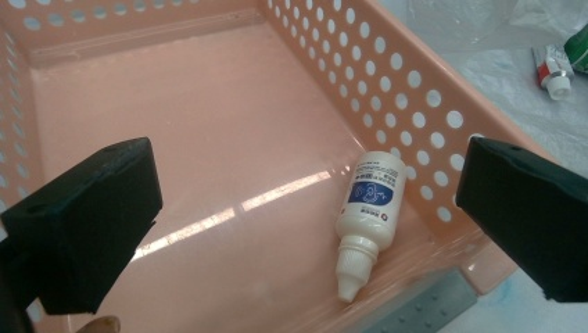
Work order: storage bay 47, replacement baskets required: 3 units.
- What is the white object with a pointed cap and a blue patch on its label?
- It is a small plastic dropper bottle.
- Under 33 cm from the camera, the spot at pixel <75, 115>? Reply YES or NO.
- YES
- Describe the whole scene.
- A pinkish plastic basket with perforated sides holds a small white bottle with a blue patch on its label. Two dark gripper fingers reach in from the left and right edges. Outside the basket, clear plastic covers the surface, and a small tube with a white cap lies near the upper right.
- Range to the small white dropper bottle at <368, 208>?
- ~15.3 cm
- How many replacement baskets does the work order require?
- The work order requires 3 units.
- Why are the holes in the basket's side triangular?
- They aren't triangular; the holes are rounded.
